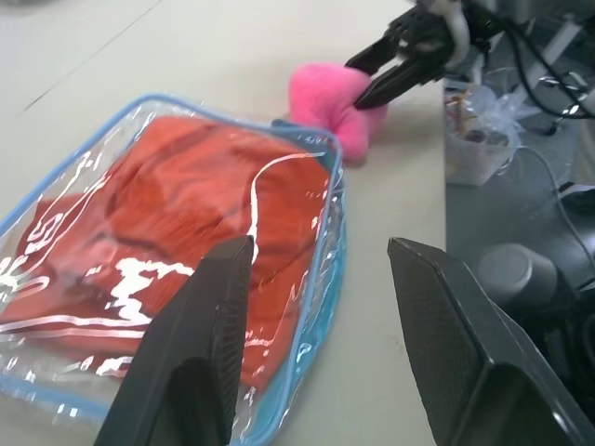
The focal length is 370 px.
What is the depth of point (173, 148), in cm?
27.2
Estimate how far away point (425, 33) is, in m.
0.308
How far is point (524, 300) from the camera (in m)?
0.397
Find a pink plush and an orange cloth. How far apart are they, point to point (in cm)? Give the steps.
Pink plush: at (325, 90), depth: about 31.1 cm
Orange cloth: at (191, 188), depth: about 24.9 cm
Gap in the image plane: about 13.2 cm
Depth gap = 31.1 - 24.9 = 6.2 cm
Distance = sqrt(gap in the image plane^2 + depth gap^2) = sqrt(13.2^2 + 6.2^2) = 14.6 cm
